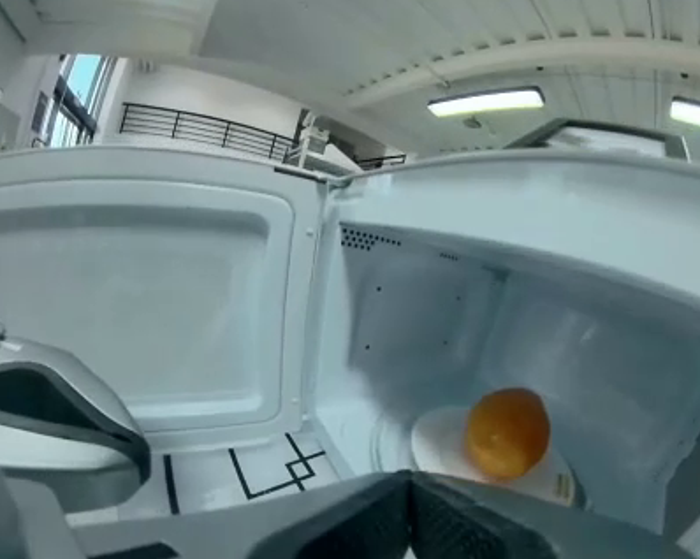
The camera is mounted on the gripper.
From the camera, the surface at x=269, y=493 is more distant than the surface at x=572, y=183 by 124 millimeters.
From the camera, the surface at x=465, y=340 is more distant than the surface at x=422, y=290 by 48 millimeters.
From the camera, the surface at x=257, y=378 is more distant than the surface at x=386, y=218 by 73 millimeters.
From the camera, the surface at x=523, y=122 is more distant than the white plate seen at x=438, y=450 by 2191 millimeters.
